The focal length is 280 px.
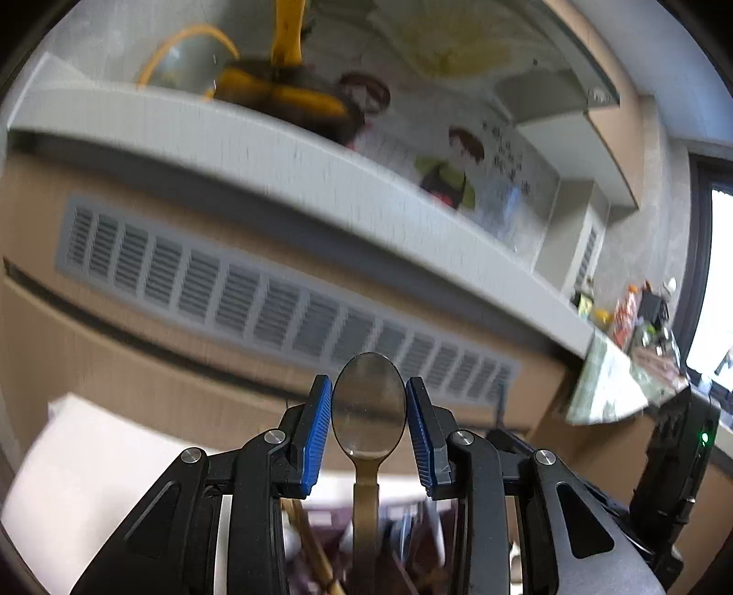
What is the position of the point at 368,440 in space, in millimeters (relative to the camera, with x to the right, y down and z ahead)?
(0, 58, 114)

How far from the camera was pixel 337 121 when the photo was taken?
1.179 ft

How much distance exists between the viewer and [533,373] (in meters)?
0.357

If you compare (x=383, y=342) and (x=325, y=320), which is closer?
(x=325, y=320)

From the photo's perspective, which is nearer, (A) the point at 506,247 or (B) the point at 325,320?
(B) the point at 325,320

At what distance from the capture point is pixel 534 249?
3.331 feet

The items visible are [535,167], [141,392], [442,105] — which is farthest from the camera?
[535,167]

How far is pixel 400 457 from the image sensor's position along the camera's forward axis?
32.1 centimetres

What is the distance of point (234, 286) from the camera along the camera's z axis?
204 millimetres

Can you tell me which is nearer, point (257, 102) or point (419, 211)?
point (419, 211)

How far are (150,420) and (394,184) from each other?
12.55 inches

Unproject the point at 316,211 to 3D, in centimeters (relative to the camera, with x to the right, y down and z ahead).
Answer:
(-3.6, -6.8, 18.6)

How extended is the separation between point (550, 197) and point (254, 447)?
52.20 inches

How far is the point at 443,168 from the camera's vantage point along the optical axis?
0.800 metres

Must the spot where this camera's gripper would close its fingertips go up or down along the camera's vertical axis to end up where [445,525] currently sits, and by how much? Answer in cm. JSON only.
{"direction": "down", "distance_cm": 14.5}

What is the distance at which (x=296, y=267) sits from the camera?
0.707ft

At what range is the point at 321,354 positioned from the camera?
0.243 meters

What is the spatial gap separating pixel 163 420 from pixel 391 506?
0.232 meters

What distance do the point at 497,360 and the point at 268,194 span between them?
30.6 cm

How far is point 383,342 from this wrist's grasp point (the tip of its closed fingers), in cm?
12.9

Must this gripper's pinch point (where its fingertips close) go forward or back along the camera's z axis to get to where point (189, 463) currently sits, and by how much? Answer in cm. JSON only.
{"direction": "back", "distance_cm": 7.1}

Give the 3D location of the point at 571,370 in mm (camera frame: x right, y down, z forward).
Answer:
(368, 111, 404)

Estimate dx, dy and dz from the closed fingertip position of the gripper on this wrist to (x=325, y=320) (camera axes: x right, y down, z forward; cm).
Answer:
(-3.5, -2.5, 10.5)

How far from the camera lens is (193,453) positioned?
0.210 ft

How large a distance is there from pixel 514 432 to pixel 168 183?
1.832 feet

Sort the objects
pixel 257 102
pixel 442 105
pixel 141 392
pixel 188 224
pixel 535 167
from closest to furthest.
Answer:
pixel 188 224 < pixel 141 392 < pixel 257 102 < pixel 442 105 < pixel 535 167

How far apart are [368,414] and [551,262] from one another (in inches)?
44.61
